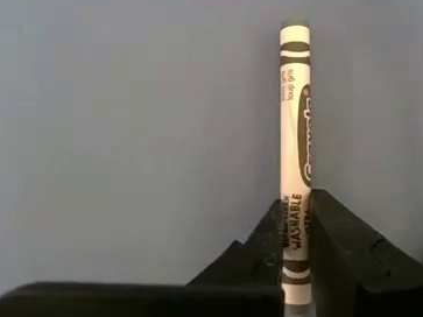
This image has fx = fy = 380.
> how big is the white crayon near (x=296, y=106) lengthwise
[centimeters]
Maybe 7.5 cm.
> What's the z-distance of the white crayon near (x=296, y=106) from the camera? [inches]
I'd estimate 4.0 in.
